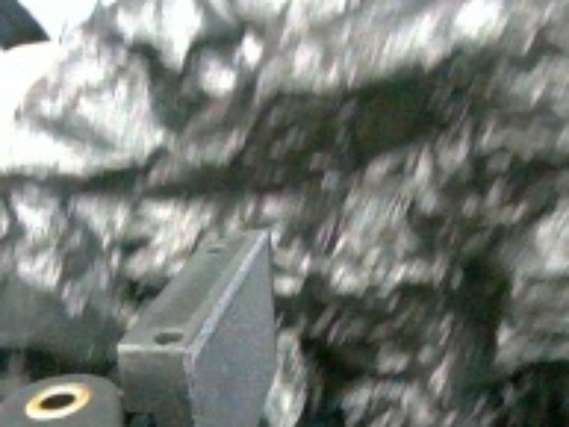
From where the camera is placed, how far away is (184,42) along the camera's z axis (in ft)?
0.625

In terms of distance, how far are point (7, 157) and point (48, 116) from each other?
0.051ft

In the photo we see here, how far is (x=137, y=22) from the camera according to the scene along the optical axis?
0.193 meters

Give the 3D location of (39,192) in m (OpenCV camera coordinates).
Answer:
(-0.061, -0.005, 0.174)

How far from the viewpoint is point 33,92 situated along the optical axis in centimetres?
18.4

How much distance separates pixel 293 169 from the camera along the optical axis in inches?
6.47

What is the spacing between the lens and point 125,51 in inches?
7.50

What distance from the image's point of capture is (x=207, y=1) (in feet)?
0.635

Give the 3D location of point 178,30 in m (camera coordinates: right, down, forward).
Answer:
(-0.029, -0.051, 0.192)

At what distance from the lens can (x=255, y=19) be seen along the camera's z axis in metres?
0.191

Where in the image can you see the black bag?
(461, 128)

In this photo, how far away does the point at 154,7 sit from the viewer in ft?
0.638
